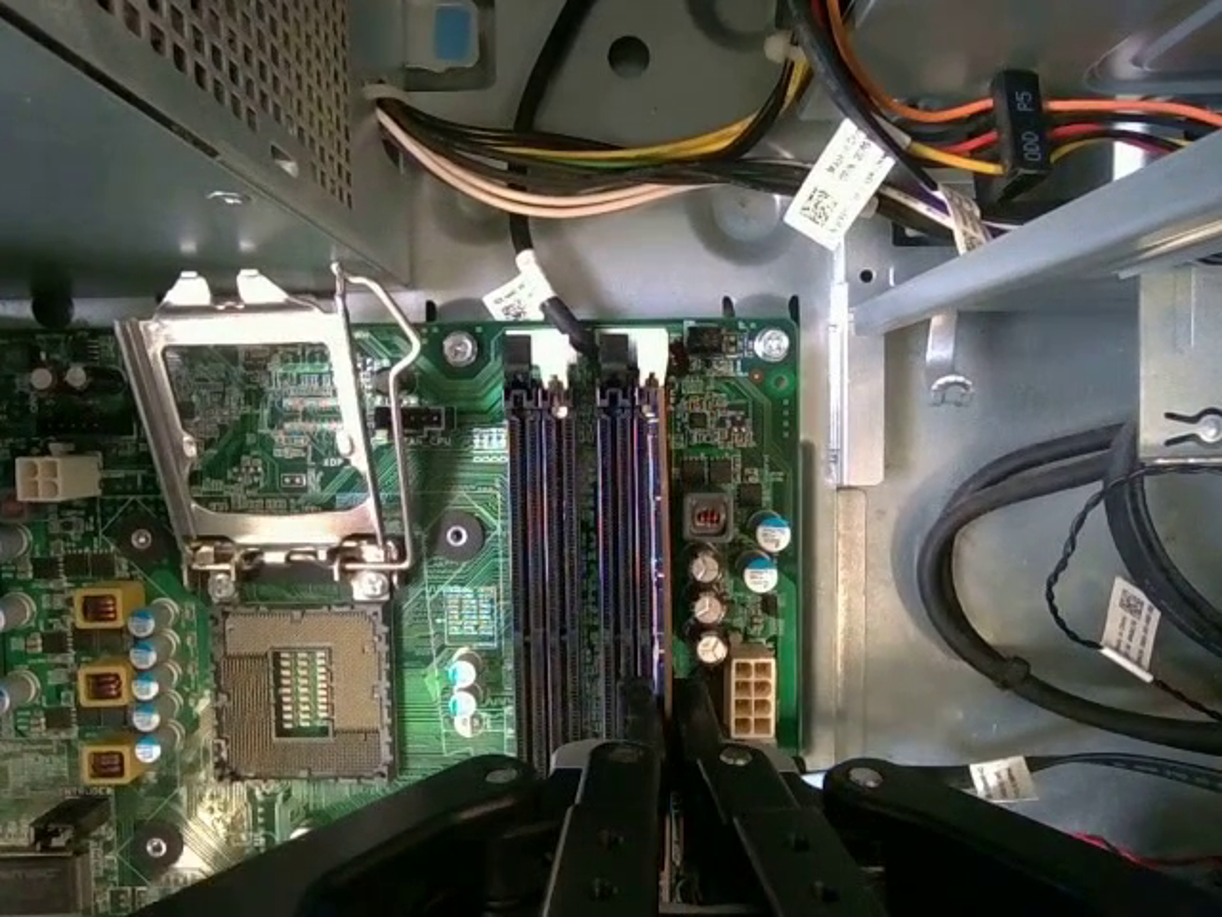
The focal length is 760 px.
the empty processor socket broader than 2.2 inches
Nope
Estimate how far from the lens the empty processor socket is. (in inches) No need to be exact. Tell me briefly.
Maybe 7 inches.
